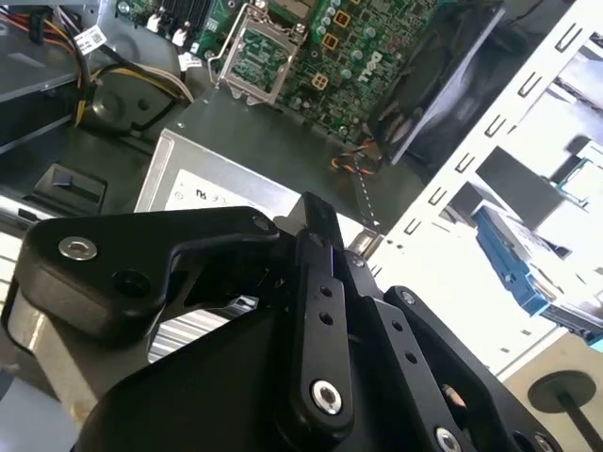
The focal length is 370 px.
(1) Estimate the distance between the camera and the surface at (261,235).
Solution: Close to 10.6 cm.
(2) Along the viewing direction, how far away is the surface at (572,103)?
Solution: Estimated at 31.5 cm.
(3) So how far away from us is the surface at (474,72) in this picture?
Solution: Its depth is about 18.6 cm.
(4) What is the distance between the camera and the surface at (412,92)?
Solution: Estimated at 23.4 cm.
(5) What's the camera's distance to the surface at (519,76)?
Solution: Its depth is about 17.1 cm.
